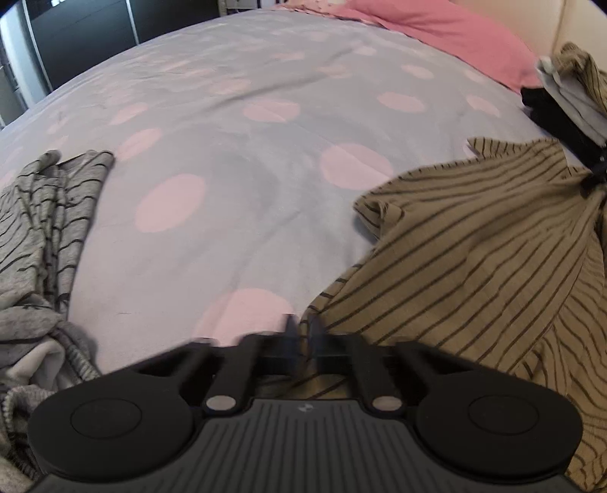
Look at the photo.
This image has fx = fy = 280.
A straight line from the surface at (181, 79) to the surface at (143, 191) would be 346 mm long.
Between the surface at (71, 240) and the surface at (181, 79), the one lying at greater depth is the surface at (181, 79).
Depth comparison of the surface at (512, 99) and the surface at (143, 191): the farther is the surface at (512, 99).
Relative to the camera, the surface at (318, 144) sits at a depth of 281 mm.
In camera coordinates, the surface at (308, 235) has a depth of 213 mm.
